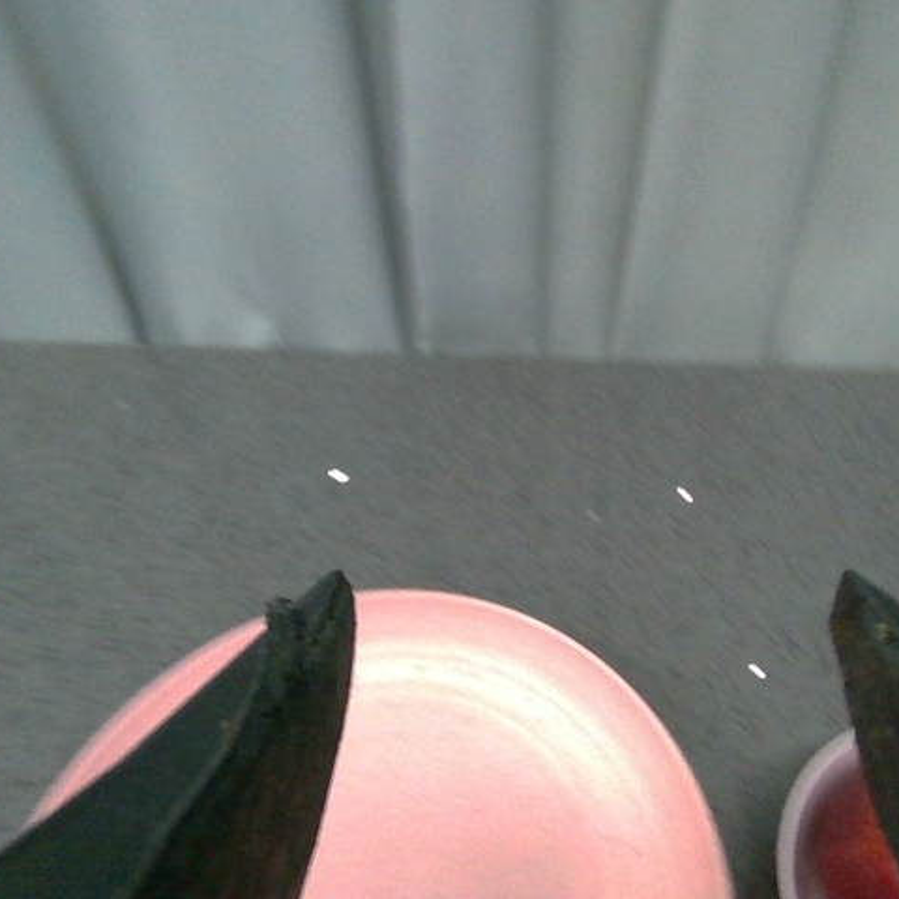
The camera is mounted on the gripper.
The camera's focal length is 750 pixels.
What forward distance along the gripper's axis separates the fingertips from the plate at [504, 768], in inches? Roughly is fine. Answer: Moving straight along its axis, the tool tip reaches the level of the plate at [504, 768] after 4 inches.
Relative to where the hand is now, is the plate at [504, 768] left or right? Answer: For alignment with the plate at [504, 768], the direction of travel is left.
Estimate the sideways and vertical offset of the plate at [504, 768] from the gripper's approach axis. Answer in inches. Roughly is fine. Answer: To center the plate at [504, 768] on the tool axis, the gripper moves 1 inch to the left and 7 inches down.
